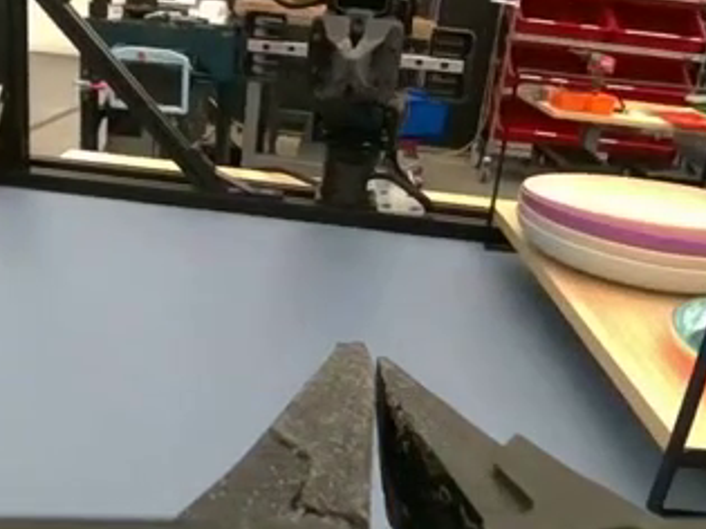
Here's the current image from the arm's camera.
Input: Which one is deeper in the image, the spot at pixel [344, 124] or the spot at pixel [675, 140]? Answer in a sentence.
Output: Between the spot at pixel [344, 124] and the spot at pixel [675, 140], the one that lies farther from the camera is the spot at pixel [675, 140].
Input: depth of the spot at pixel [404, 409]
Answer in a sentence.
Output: The estimated depth of the spot at pixel [404, 409] from the camera is 8.6 centimetres.
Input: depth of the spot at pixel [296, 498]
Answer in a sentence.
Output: From where the picture was taken, the spot at pixel [296, 498] is about 6.2 centimetres away.
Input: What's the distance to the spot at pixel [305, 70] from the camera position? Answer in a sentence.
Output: The spot at pixel [305, 70] lies at roughly 59.0 centimetres from the camera.
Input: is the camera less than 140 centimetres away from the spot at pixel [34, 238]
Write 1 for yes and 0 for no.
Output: 1
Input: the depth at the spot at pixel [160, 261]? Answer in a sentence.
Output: The range from the camera to the spot at pixel [160, 261] is 60.3 centimetres.
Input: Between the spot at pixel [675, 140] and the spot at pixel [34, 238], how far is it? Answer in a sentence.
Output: The spot at pixel [34, 238] and the spot at pixel [675, 140] sit about 286.5 centimetres from each other.
